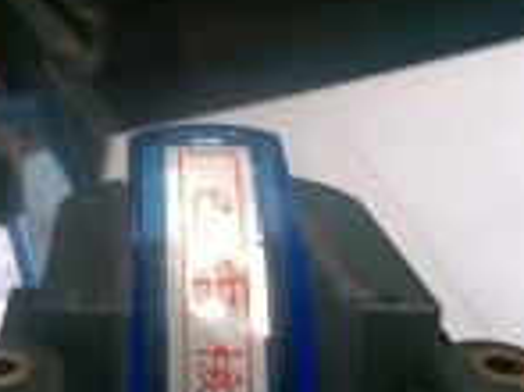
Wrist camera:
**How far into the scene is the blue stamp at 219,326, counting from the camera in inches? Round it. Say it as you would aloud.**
Three inches.

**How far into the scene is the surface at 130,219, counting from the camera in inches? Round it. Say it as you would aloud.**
Four inches.

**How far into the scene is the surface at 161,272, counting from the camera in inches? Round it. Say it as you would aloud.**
Three inches.

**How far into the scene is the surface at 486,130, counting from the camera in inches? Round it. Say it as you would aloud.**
Eighteen inches.

